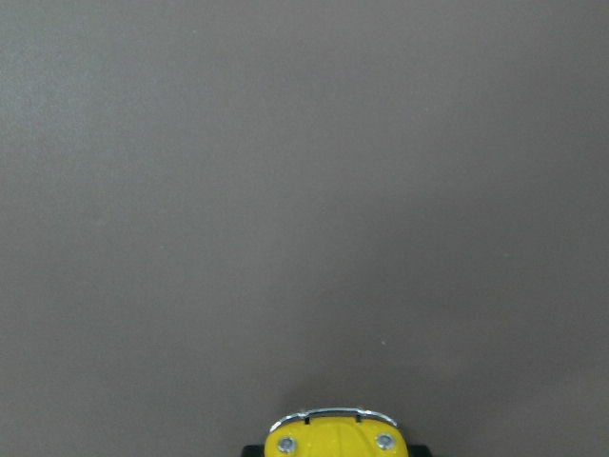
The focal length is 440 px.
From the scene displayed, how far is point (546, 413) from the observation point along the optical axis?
6.58 inches

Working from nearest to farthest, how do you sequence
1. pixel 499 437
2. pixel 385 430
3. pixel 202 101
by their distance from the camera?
pixel 385 430
pixel 499 437
pixel 202 101

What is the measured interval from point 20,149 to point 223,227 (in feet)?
0.299

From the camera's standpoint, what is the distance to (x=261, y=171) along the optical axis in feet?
0.597

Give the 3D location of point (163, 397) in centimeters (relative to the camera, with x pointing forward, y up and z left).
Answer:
(16.7, -6.3, 5.3)

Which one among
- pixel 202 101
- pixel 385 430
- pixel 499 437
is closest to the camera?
pixel 385 430

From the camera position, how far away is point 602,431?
16.6 cm

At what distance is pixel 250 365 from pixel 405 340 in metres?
0.061

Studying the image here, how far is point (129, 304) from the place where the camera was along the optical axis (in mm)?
173

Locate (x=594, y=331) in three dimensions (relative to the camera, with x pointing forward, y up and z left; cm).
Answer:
(17.2, -4.0, -11.4)

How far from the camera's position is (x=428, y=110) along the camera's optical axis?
18.7 cm

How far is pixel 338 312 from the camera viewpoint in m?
0.173

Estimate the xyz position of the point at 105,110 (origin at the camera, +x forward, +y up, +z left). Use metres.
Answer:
(0.186, 0.050, 0.084)

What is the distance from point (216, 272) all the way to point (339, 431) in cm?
7.4

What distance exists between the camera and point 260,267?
0.175m

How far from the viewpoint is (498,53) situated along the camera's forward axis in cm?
19.2

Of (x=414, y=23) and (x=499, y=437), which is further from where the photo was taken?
(x=414, y=23)

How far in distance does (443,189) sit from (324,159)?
0.050 meters

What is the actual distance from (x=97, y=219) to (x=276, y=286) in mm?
77

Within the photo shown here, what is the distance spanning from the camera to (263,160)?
0.183 meters

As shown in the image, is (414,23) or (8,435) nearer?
(8,435)

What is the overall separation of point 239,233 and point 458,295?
9.0 centimetres

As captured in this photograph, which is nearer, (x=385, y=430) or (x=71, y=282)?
(x=385, y=430)
